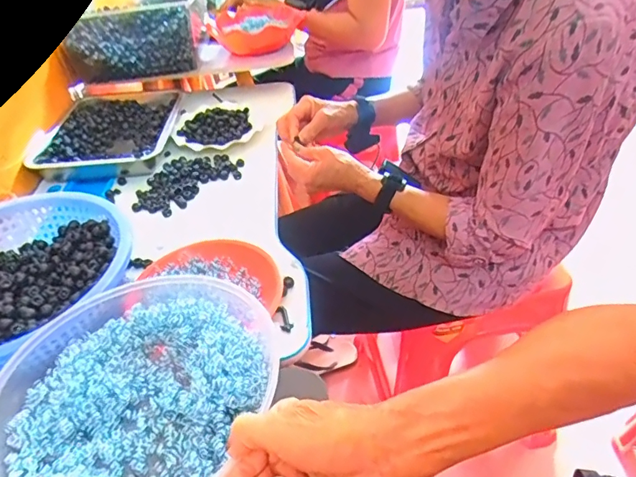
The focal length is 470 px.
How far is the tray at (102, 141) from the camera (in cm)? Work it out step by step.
Edge pixels: (27, 156), (165, 145)
True size: about 27.5 cm
Size in the image = sqrt((165 - 27)^2 + (156 - 145)^2) = 138 px
Distance = focal length * true size / size in the image = 470 * 27.5 / 138 = 93.7 cm
